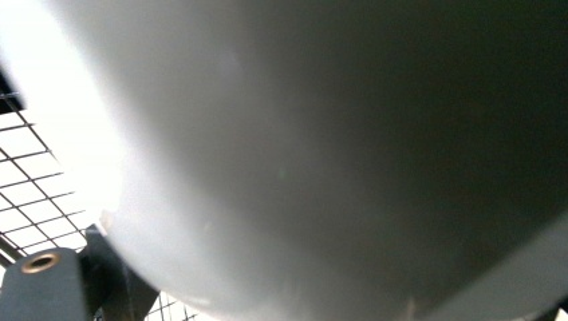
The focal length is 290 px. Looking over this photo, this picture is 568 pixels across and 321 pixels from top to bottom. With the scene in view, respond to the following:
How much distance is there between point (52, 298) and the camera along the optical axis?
57 millimetres

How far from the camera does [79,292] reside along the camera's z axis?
0.059 m
